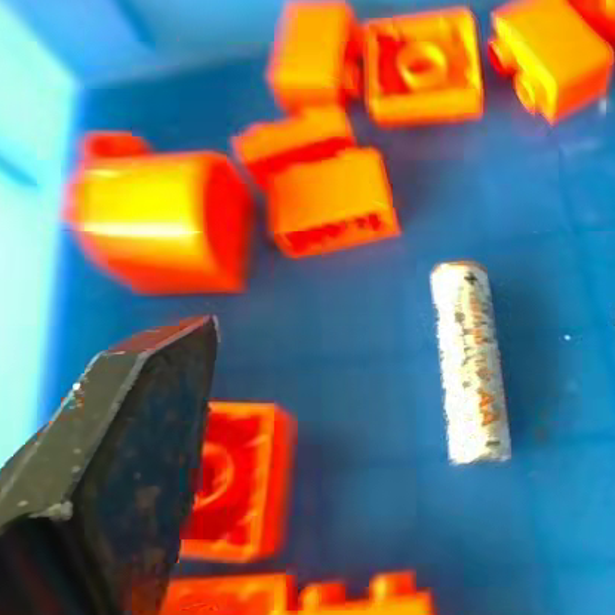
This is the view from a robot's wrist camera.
The scene depth at the orange brick located at <423, 61> is 16 cm.
From the image, the width of the orange brick located at <423, 61> is estimated at 3 cm.
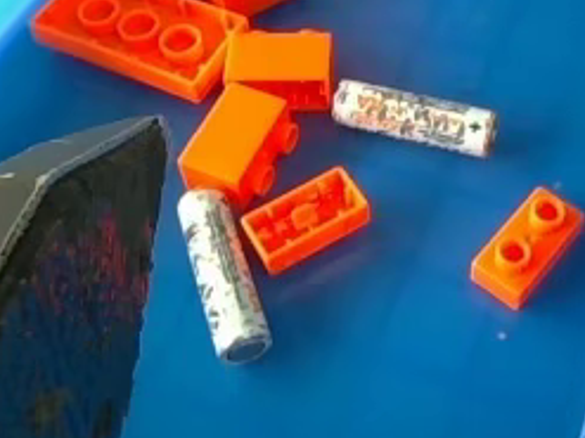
The scene depth at the orange brick located at <512, 266> is 23 cm.
